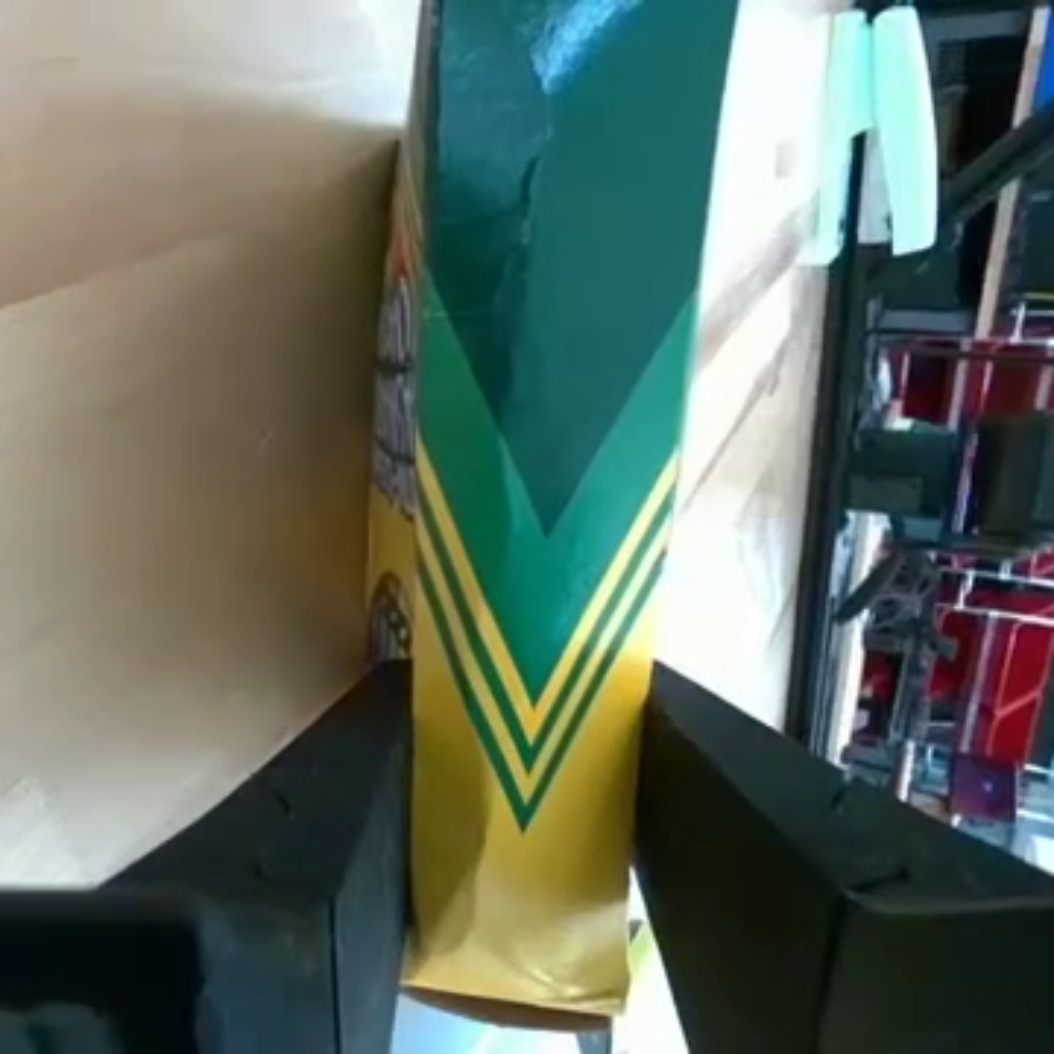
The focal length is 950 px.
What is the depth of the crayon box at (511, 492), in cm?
8.8
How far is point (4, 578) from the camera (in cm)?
9.2
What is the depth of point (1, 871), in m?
0.098
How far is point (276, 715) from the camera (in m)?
0.136
